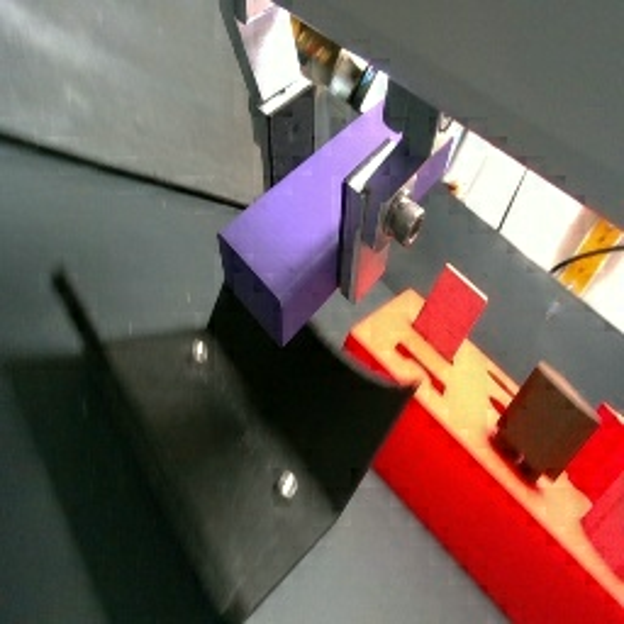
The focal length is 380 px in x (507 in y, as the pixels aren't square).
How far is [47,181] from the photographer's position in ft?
0.883

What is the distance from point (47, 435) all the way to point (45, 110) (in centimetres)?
22.7

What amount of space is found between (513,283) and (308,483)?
45.6 cm

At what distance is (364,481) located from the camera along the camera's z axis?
24.0 centimetres

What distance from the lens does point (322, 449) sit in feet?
0.658

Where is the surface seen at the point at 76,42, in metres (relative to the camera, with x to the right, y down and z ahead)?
(-0.190, -0.168, 0.313)

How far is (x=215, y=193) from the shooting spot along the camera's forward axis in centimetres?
42.8

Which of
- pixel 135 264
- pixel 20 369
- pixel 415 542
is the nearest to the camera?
pixel 20 369

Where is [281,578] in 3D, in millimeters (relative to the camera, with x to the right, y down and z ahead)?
(-10, 82, 155)

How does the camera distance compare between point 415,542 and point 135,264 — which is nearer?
point 415,542

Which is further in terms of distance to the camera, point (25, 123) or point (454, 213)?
point (454, 213)

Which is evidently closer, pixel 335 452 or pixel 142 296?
pixel 335 452

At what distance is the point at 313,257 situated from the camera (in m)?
0.117

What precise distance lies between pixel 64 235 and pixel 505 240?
53.9cm

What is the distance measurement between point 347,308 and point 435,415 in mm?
217

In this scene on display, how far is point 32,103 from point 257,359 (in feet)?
0.754

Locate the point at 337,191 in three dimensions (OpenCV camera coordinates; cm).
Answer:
(1.1, -3.1, 13.0)

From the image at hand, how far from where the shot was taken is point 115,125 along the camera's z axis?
1.096ft

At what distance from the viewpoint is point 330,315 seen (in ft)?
1.301

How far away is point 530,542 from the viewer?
0.218 metres

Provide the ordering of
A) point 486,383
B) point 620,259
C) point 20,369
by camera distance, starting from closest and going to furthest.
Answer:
point 20,369 → point 486,383 → point 620,259

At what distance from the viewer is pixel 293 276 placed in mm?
114

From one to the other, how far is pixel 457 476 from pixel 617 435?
0.145 meters
